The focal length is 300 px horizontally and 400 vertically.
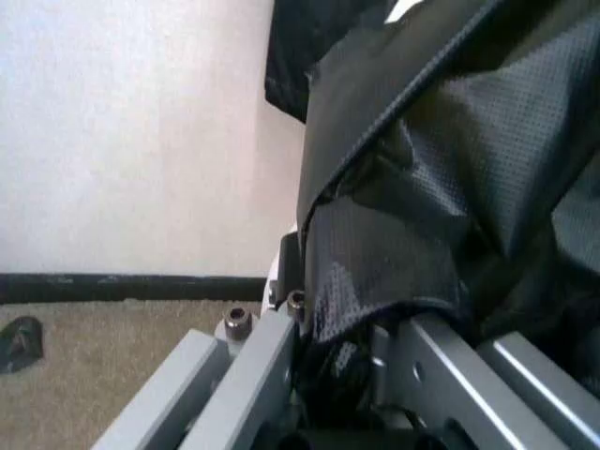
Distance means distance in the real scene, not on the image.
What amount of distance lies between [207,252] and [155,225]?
87 mm

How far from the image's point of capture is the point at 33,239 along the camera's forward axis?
0.410 m

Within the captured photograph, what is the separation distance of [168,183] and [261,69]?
168 mm

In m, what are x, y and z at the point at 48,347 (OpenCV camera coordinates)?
(-0.376, 0.136, 0.449)

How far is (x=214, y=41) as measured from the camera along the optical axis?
0.295 m

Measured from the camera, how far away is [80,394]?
0.433 m

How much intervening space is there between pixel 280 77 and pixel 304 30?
0.035 metres

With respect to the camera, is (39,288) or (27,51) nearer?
(27,51)

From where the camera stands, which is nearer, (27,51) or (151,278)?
(27,51)

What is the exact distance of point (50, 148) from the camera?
33.5 centimetres

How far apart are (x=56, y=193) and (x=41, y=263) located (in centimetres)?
12.6

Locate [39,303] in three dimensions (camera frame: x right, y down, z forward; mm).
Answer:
(-409, 91, 472)

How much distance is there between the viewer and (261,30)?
0.296 m

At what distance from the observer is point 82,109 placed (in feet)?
1.032

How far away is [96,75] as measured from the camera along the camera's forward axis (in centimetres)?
29.7

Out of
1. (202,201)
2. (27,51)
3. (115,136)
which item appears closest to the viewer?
(27,51)

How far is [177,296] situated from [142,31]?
345 millimetres

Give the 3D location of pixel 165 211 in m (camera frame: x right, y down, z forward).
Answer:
(-0.184, -0.015, 0.417)

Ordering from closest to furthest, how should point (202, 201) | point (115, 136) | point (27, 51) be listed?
point (27, 51) → point (115, 136) → point (202, 201)

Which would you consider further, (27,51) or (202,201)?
(202,201)

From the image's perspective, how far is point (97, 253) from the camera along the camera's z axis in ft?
1.464

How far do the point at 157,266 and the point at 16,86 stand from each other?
251 mm

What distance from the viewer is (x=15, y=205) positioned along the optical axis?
372mm
